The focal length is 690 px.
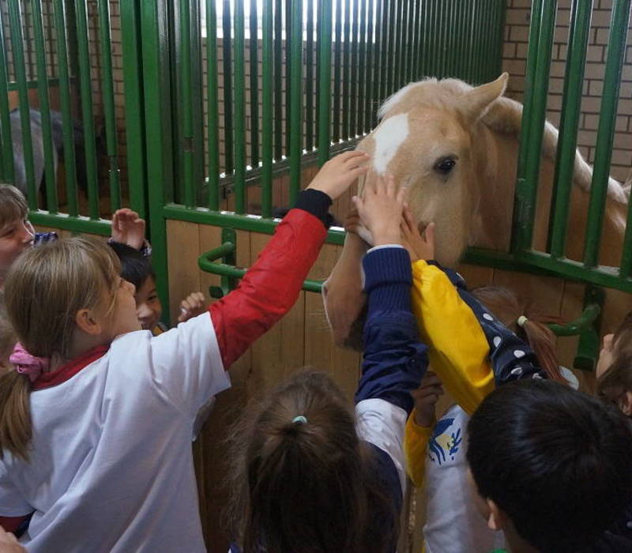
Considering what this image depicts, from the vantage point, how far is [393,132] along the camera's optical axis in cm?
123

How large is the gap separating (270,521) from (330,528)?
7 cm

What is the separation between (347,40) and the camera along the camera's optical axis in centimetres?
239

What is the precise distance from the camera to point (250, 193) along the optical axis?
2359 mm

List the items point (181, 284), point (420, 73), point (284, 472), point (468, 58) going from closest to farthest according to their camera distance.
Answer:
point (284, 472) < point (181, 284) < point (420, 73) < point (468, 58)

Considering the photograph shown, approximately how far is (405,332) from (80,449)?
1.66 ft

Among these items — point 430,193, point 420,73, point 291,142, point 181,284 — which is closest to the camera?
point 430,193

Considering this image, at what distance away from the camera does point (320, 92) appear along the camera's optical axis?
151 centimetres

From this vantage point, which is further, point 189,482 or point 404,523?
point 404,523

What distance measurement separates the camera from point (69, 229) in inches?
77.9

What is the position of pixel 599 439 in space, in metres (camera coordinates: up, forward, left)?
(-0.19, 0.78, -0.32)

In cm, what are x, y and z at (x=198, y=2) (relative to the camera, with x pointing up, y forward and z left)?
(68, 170, 29)

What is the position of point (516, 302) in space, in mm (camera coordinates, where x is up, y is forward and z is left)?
(-47, 1229, -358)

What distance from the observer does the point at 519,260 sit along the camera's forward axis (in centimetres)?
137

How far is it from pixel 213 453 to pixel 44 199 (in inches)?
79.8

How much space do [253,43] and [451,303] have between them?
4.18 ft

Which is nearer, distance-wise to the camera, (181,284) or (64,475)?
(64,475)

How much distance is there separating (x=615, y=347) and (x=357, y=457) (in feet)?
1.62

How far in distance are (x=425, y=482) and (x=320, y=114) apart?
792mm

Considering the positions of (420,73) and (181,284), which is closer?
(181,284)

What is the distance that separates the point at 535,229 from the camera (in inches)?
64.6

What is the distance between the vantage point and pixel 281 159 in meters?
2.44

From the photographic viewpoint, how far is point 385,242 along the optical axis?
107cm
